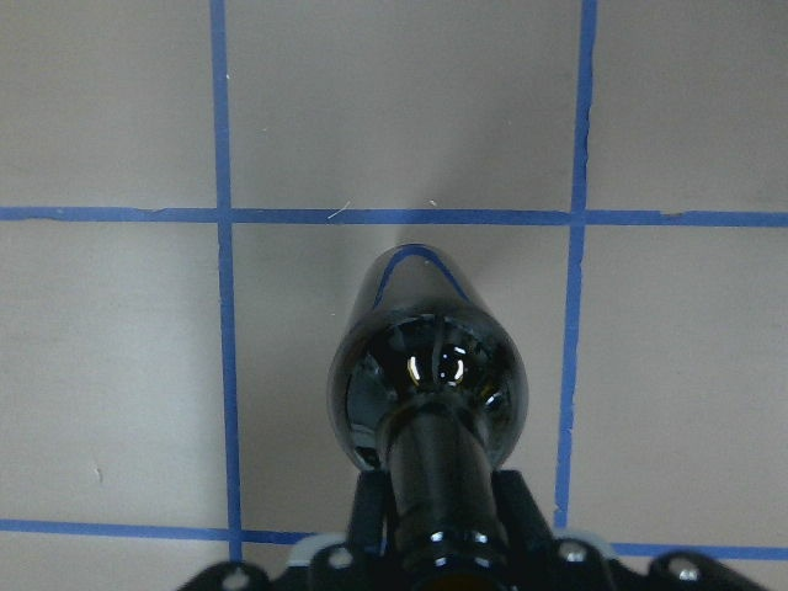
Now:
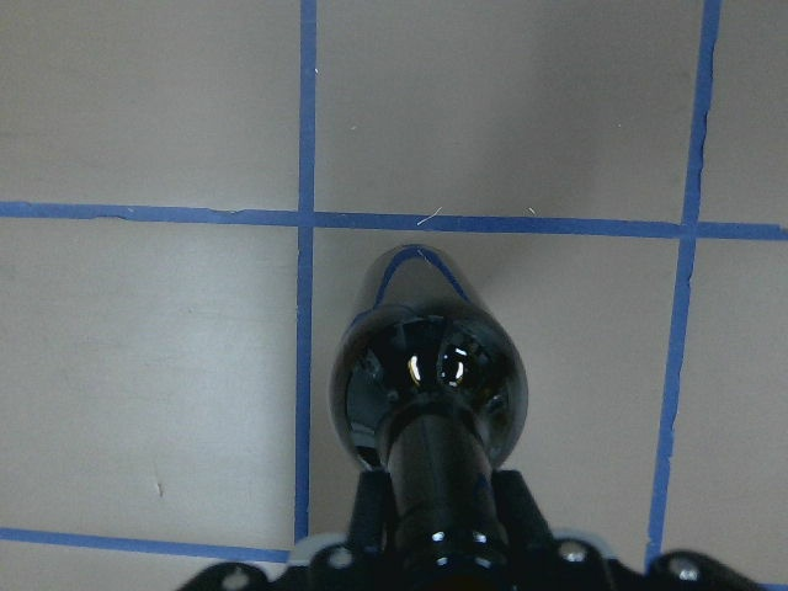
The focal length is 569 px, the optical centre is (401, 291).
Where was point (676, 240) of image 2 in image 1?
[566, 227]
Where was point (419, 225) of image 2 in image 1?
[330, 219]
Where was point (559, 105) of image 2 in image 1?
[454, 104]
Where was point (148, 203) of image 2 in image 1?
[75, 204]
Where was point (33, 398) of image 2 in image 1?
out of view
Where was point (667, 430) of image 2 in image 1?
[567, 403]
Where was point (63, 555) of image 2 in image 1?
[10, 541]
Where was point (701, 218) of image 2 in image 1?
[588, 206]
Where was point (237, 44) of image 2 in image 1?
[153, 53]
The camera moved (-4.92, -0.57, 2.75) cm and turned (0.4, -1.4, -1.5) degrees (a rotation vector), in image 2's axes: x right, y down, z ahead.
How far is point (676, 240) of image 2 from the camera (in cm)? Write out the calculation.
Same point in image 1: (566, 227)
Lens distortion: small
With the camera's turn undone = (566, 227) rotated by (-0.4, 1.4, 1.5) degrees = (583, 235)
Disparity in x = 583 − 676 = -93 px
Pixels from centre = 583 − 401 = 182 px
Depth = (focal length × move right − pixels from centre × move ahead) ÷ disparity = (569 × (-4.92) − 182 × 2.75) ÷ (-93) = (-2799.48 − 500.5) ÷ (-93) = -3299.98 ÷ (-93) = 35.5 cm
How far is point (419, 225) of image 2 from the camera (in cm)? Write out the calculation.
Same point in image 1: (330, 219)
Lens distortion: small
With the camera's turn undone = (330, 219) rotated by (-0.4, 1.4, 1.5) degrees = (346, 222)
Disparity in x = 346 − 419 = -73 px
Pixels from centre = 346 − 401 = -55 px
Depth = (focal length × move right − pixels from centre × move ahead) ÷ disparity = (569 × (-4.92) − (-55) × 2.75) ÷ (-73) = (-2799.48 − (-151.25)) ÷ (-73) = -2648.23 ÷ (-73) = 36.3 cm
